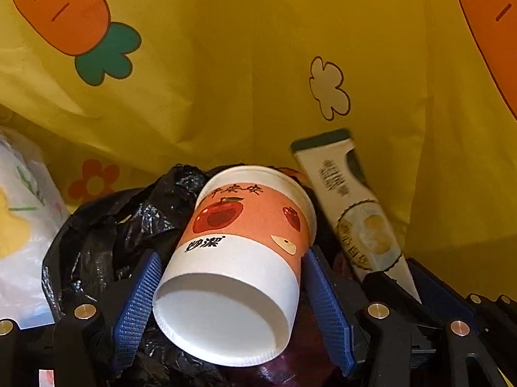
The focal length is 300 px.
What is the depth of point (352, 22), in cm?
20.6
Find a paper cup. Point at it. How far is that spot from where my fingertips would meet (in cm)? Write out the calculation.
Where the fingertips would meet: at (232, 258), depth ≈ 13.1 cm
Paper cup: at (227, 296), depth ≈ 9.0 cm
Ahead = object depth − fingertip depth = 9.0 − 13.1 = -4.1 cm
Right of the fingertips ≈ -0.2 cm
Down from the fingertips ≈ 0.2 cm
Total distance = √(ahead² + right² + down²) = √((-4.1)² + (-0.2)² + 0.2²) = 4.1 cm
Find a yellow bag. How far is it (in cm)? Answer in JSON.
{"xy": [143, 24], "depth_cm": 20.6}
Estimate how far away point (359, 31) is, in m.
0.206
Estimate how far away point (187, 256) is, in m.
0.099
